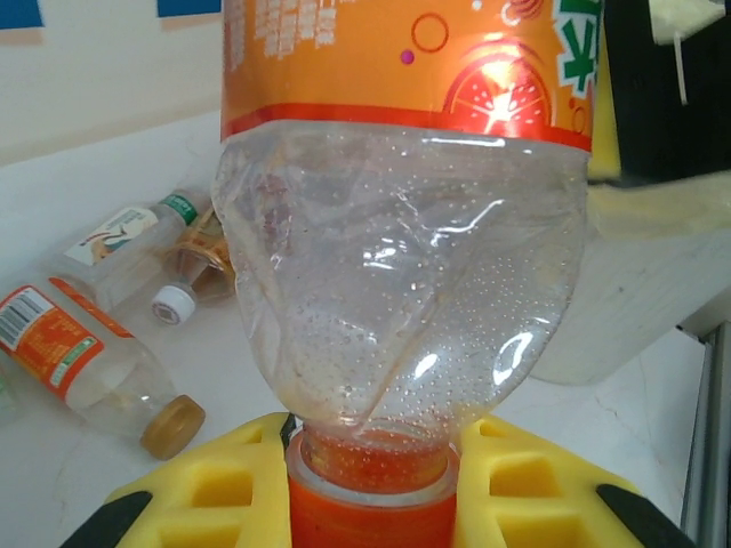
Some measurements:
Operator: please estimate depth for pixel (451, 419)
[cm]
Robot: I'd say 7.0 centimeters.
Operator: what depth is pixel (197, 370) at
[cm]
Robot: 35.6 centimeters, roughly.
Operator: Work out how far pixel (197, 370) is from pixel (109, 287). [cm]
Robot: roughly 9.3 centimeters
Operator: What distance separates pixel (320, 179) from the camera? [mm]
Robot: Looks like 70 millimeters.
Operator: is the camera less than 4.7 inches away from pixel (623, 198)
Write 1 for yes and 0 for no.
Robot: 0
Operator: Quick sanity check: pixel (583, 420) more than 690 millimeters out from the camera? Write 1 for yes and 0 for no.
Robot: 0
